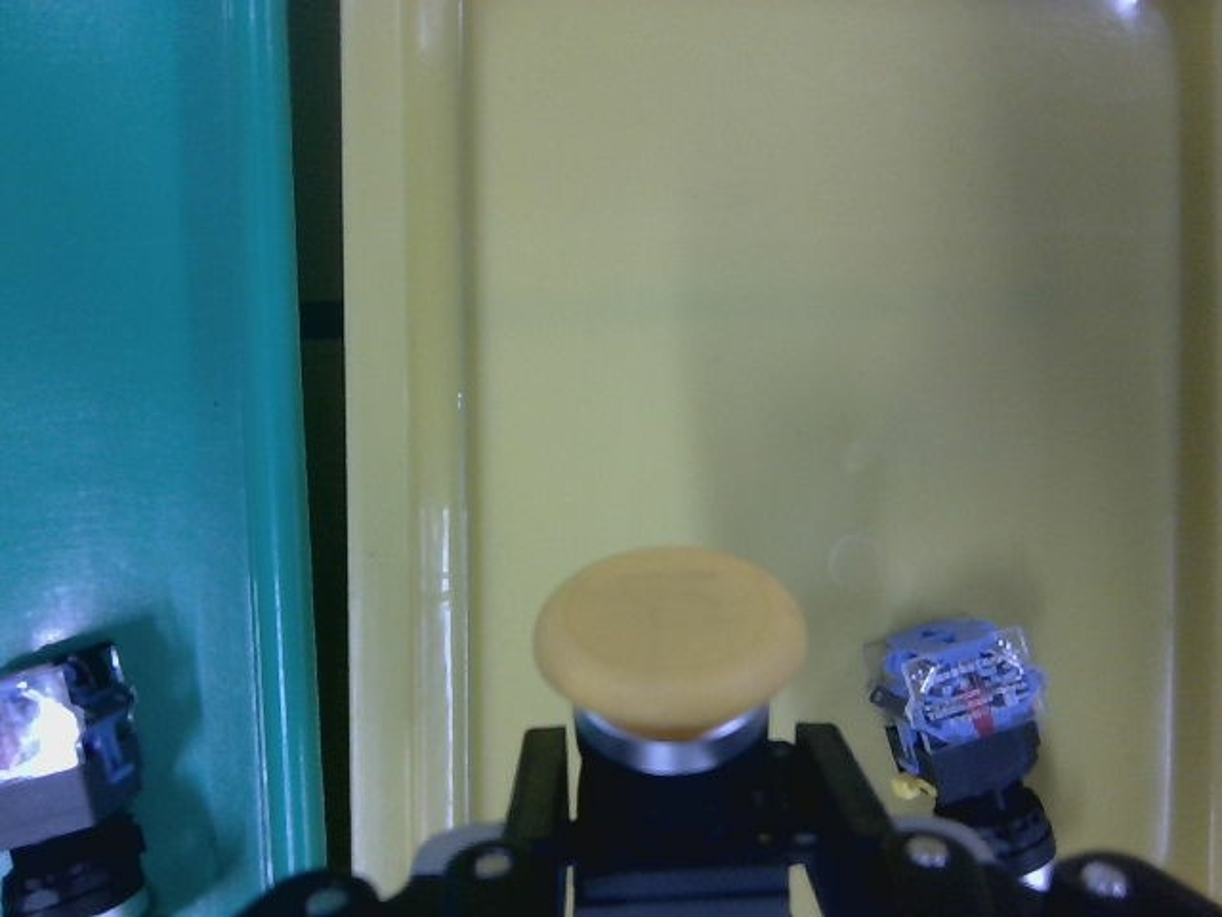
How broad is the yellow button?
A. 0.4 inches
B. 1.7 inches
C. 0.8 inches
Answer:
B
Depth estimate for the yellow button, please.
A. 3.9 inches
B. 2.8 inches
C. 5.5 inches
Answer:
C
